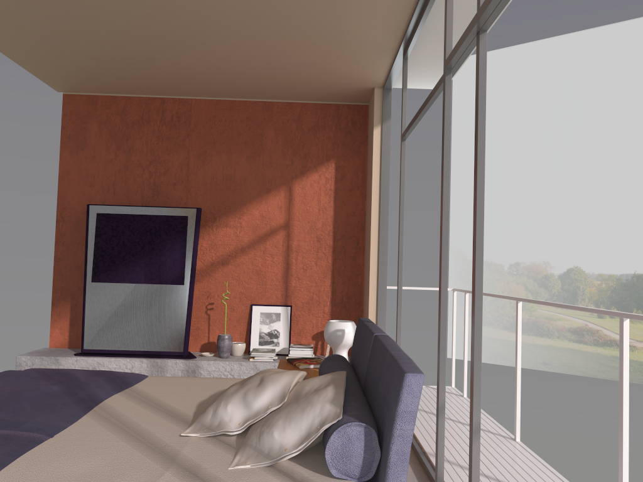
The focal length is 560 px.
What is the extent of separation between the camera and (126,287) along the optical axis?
581 centimetres

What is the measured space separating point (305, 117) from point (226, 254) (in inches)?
71.0

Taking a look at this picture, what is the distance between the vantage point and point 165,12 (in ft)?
13.9

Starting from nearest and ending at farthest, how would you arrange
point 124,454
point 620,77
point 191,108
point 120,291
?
point 124,454
point 120,291
point 191,108
point 620,77

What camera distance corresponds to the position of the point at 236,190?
20.7ft

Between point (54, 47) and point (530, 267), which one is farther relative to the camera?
point (530, 267)

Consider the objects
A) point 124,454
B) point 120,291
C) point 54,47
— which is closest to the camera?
point 124,454

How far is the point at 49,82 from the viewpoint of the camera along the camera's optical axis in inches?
236

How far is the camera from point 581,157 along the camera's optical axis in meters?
20.5

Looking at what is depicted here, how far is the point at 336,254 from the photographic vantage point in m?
6.31

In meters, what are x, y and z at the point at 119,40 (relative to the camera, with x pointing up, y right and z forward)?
(1.73, -1.74, 4.80)

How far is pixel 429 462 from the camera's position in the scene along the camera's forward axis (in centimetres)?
348

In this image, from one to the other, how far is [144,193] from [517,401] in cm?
446

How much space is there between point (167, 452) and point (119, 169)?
490 cm

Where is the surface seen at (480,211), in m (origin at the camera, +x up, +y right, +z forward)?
(0.14, 0.73, 2.54)

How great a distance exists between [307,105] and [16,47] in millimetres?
2939

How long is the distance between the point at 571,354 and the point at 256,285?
57.4ft

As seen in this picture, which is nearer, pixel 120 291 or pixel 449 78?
pixel 449 78

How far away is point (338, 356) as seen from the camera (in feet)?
10.4

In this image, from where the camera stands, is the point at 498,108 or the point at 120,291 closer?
the point at 120,291

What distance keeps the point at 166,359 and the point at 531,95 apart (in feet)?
65.7

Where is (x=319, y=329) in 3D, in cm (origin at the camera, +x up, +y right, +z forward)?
(-100, -2, 627)

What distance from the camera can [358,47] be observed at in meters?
4.79
